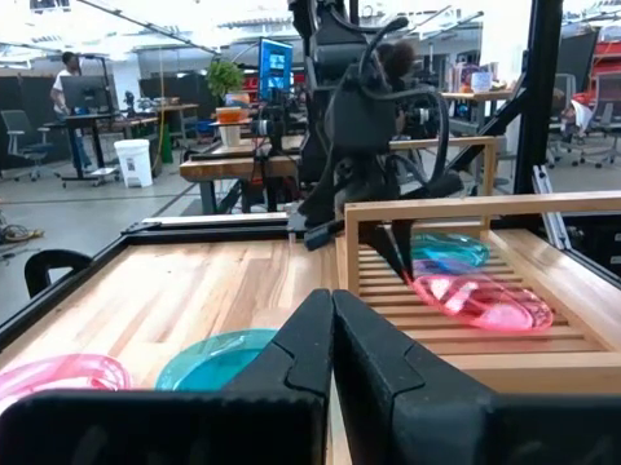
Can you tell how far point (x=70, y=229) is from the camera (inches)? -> about 148.5 inches
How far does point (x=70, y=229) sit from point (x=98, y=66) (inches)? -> about 99.8 inches
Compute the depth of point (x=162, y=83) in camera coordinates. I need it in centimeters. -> about 527.9 centimeters
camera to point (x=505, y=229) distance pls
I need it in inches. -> about 29.9 inches
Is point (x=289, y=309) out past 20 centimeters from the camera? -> yes
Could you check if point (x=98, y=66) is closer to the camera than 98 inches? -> no
